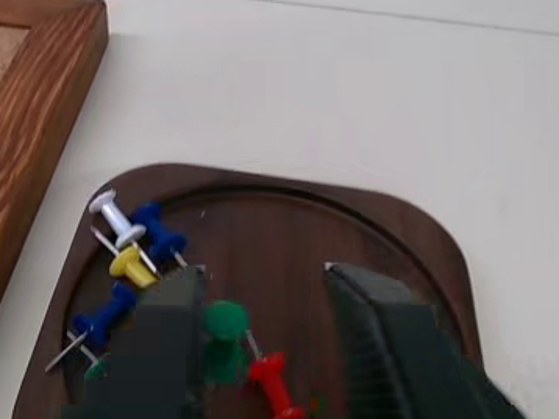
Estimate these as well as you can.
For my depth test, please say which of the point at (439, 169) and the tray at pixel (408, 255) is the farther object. the point at (439, 169)
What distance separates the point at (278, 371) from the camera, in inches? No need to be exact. approx. 5in
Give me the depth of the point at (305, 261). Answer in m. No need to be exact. approx. 0.15m
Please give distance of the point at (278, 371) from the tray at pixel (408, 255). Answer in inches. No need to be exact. approx. 2in
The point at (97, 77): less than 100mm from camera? no
